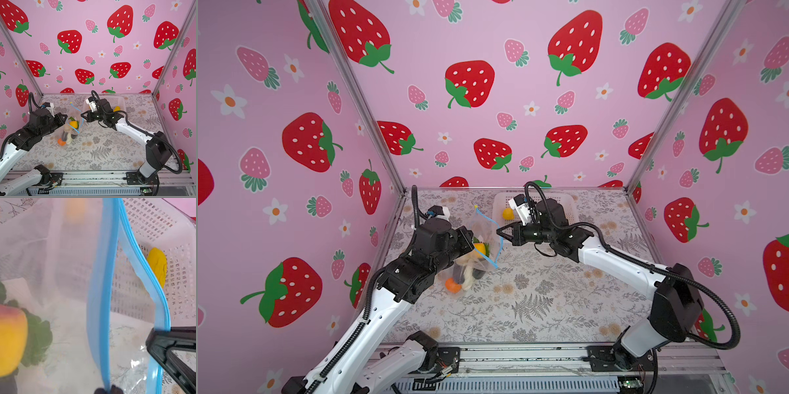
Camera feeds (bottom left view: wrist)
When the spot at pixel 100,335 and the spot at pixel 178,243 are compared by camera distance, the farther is the spot at pixel 178,243.
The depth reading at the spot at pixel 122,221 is 13.6 centimeters.
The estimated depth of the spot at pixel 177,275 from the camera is 57.7 centimeters.
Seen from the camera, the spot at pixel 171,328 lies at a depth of 19.1 centimeters.
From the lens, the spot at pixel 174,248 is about 60.5 centimeters away.
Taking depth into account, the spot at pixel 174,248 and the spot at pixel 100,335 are 54.5 centimeters apart.
